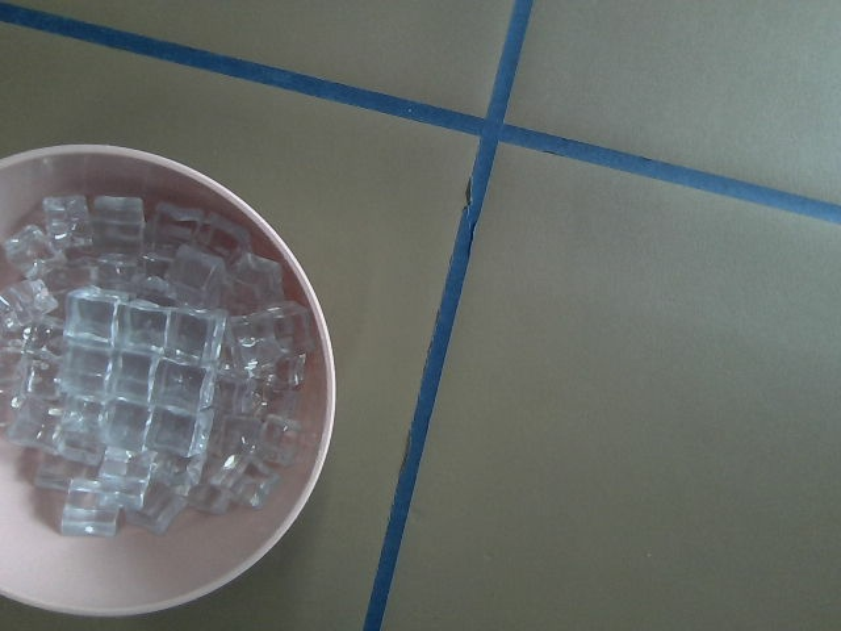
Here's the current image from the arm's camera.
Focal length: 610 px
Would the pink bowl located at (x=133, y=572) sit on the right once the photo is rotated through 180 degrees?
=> yes
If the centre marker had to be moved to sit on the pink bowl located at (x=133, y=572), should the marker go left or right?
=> left
